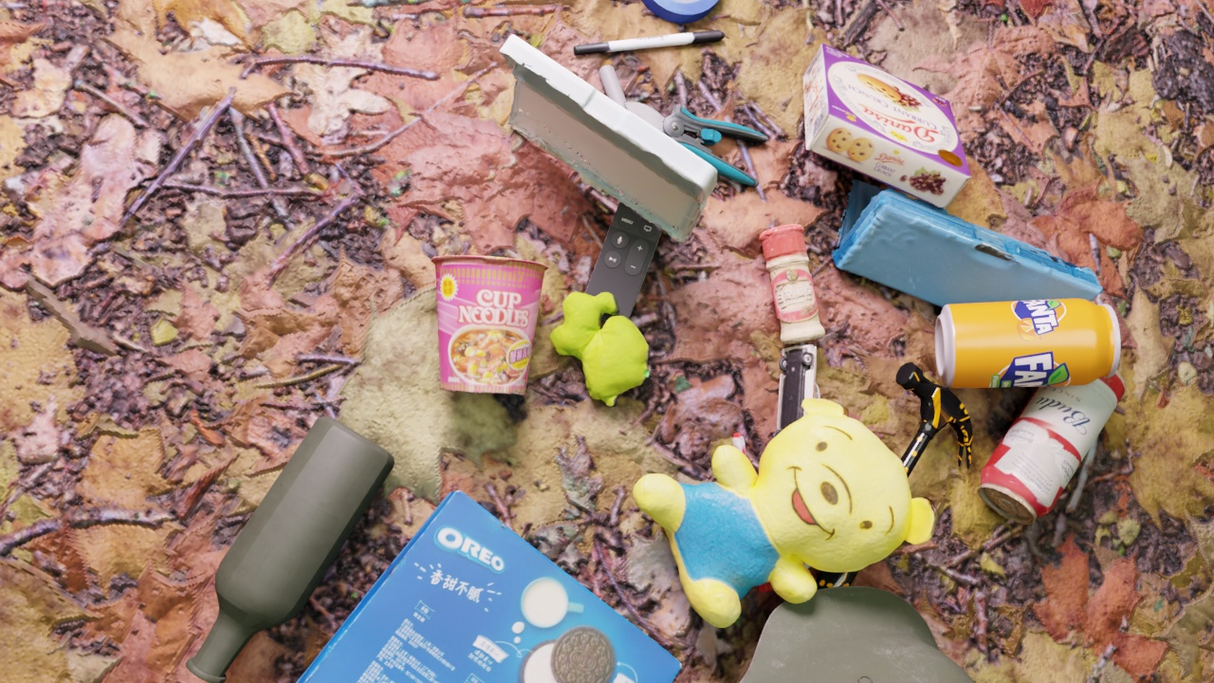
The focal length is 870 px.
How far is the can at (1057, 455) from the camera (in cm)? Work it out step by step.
Opposite edges: (1116, 374), (1013, 520)
Actual size ≈ 16.8 cm
Apparent size = sqrt((1116 - 1013)^2 + (520 - 374)^2) = 179 px
Depth = focal length * actual size / apparent size = 870 * 16.8 / 179 = 81.7 cm
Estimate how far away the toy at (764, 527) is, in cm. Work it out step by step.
Opposite edges: (678, 574), (901, 460)
Actual size ≈ 20.9 cm
Apparent size = sqrt((901 - 678)^2 + (574 - 460)^2) = 250 px
Depth = focal length * actual size / apparent size = 870 * 20.9 / 250 = 72.7 cm
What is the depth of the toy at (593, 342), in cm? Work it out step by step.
Opposite edges: (566, 296), (634, 387)
Actual size ≈ 10.0 cm
Apparent size = sqrt((634 - 566)^2 + (387 - 296)^2) = 114 px
Depth = focal length * actual size / apparent size = 870 * 10.0 / 114 = 76.3 cm
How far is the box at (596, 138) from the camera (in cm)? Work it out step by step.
Opposite edges: (500, 50), (712, 191)
Actual size ≈ 21.2 cm
Apparent size = sqrt((712 - 500)^2 + (191 - 50)^2) = 255 px
Depth = focal length * actual size / apparent size = 870 * 21.2 / 255 = 72.3 cm
